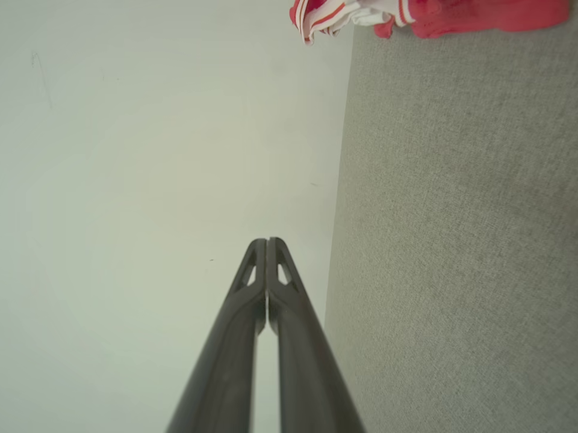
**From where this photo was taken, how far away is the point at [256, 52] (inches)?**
19 inches

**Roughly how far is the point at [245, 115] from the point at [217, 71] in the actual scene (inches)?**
3 inches

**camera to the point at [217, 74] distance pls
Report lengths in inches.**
19 inches

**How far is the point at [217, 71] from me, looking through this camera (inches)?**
19 inches

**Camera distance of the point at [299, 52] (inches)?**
19 inches

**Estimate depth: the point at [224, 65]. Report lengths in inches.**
19 inches

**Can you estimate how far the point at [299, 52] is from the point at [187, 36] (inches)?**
7 inches

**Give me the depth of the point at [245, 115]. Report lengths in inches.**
20 inches

